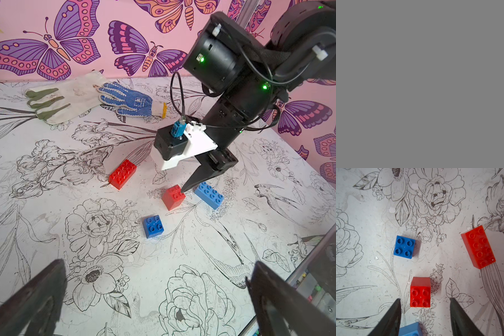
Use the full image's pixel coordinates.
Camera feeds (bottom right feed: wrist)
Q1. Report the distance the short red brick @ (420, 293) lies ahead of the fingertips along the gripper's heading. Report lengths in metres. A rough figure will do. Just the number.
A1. 0.04

